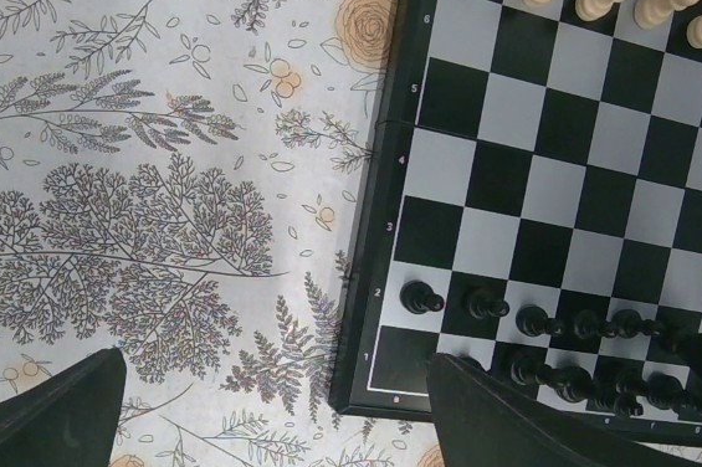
- Which way should the end effector shift to line up with the board located at (588,174), left or right?
- Right
- Which direction and how far sideways to align the fingertips with the black chessman located at (537,326)?
- 5.1 in right
